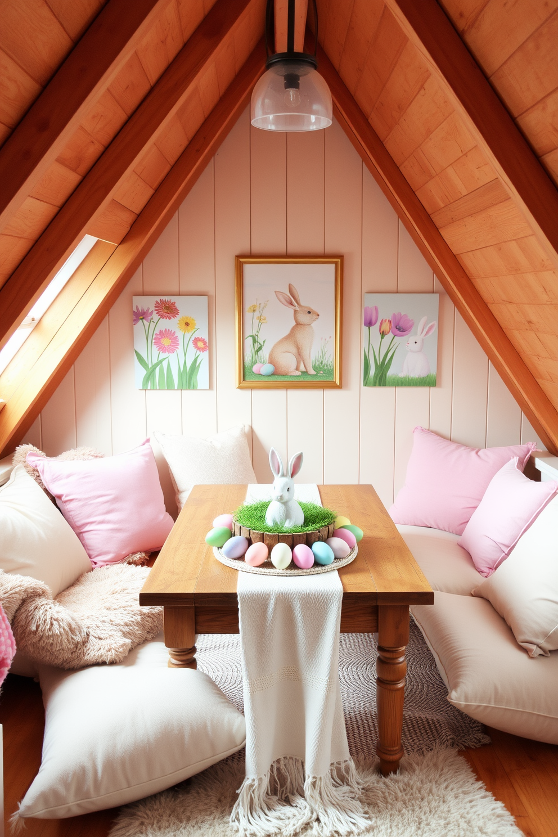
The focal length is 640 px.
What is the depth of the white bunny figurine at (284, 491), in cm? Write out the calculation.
Endpoints: (273, 447), (270, 526)
Actual size: about 23.3 cm
Size in the image = sqrt((273 - 270)^2 + (526 - 447)^2) = 79 px
Depth = focal length * actual size / size in the image = 640 * 23.3 / 79 = 188.8 cm
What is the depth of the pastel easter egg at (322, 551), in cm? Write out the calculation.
Endpoints: (322, 541), (322, 565)
Actual size: about 6.8 cm
Size in the image = 565 - 541 = 24 px
Depth = focal length * actual size / size in the image = 640 * 6.8 / 24 = 181.3 cm
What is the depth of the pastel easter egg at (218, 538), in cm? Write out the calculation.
Endpoints: (205, 536), (231, 536)
Actual size: about 7.9 cm
Size in the image = 231 - 205 = 26 px
Depth = focal length * actual size / size in the image = 640 * 7.9 / 26 = 194.5 cm
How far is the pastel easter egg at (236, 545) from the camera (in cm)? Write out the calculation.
Endpoints: (222, 547), (248, 547)
Actual size: about 7.7 cm
Size in the image = 248 - 222 = 26 px
Depth = focal length * actual size / size in the image = 640 * 7.7 / 26 = 189.5 cm
